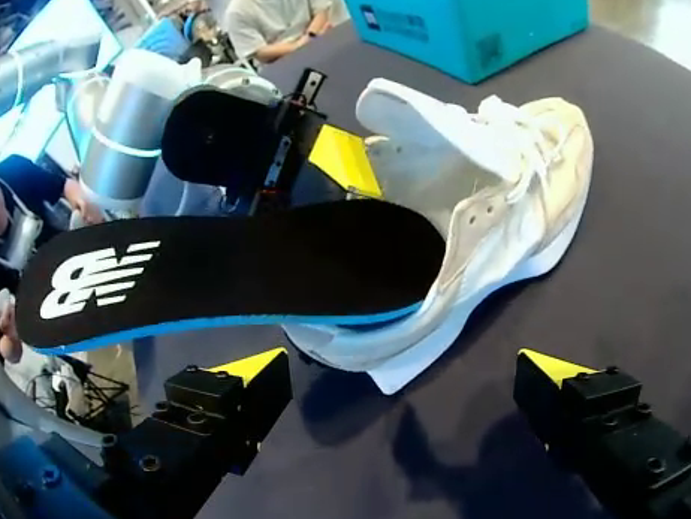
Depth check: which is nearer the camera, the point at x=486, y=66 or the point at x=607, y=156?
point at x=607, y=156
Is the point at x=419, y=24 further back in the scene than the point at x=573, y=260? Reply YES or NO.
YES
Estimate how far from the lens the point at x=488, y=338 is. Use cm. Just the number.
21.0
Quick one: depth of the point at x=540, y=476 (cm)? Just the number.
14.6
